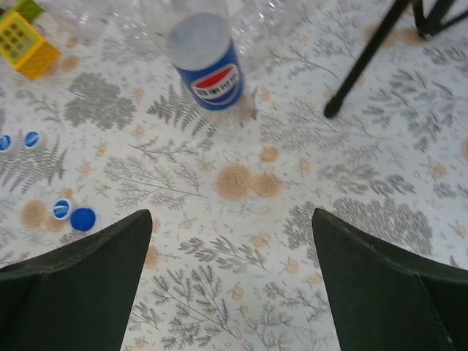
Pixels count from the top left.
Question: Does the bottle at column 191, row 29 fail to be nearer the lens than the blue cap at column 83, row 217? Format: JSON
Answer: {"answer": "no"}

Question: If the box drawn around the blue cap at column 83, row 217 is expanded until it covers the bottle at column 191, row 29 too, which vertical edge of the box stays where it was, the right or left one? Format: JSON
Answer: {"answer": "left"}

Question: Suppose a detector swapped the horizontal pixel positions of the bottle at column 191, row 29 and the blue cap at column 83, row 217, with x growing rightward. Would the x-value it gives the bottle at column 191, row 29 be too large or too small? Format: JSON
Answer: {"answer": "too small"}

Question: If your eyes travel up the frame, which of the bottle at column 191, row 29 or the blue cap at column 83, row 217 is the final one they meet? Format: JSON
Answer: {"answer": "the bottle"}

